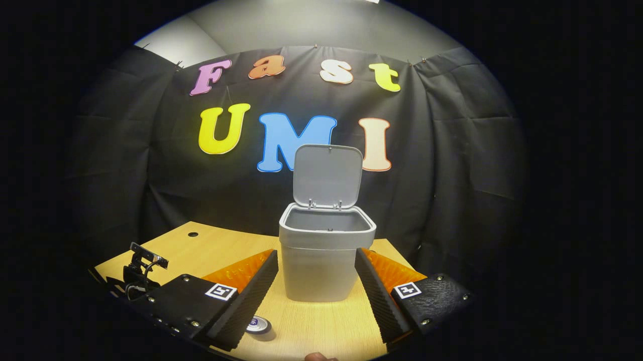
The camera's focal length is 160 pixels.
Query: Is the lid located at (x=327, y=174)'s width under 100 millimetres? Answer in JSON.
Result: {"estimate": false}
Query: For the lid located at (x=327, y=174) and the white desktop bin, which is farther from the camera? Answer in JSON.
Result: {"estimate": "lid"}
